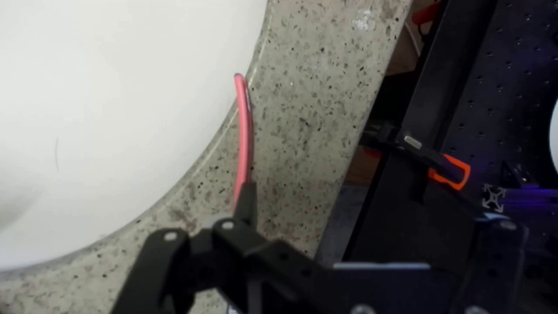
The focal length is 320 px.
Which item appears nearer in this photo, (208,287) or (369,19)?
(208,287)

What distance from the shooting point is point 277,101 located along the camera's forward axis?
0.23 metres

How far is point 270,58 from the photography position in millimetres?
226

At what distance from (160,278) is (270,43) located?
178 millimetres

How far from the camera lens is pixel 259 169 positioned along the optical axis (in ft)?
0.78

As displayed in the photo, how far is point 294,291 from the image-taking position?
79 millimetres

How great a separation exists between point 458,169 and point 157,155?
10.96 inches

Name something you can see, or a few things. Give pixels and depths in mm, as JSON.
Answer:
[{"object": "toothbrush", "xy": [244, 130], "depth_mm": 225}]

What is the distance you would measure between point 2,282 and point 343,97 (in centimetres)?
27.0

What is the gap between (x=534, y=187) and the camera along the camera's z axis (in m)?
0.33

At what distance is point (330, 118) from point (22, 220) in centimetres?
26.1

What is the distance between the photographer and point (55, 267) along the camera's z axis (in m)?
0.23

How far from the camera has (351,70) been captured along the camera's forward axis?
238mm

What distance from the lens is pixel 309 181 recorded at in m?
0.25

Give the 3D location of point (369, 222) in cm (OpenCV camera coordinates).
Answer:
(9.3, 6.9, 33.7)

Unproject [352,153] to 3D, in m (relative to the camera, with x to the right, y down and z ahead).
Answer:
(0.056, -0.003, 0.251)

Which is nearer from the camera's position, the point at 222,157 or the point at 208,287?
the point at 208,287

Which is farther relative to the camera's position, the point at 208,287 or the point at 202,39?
the point at 202,39
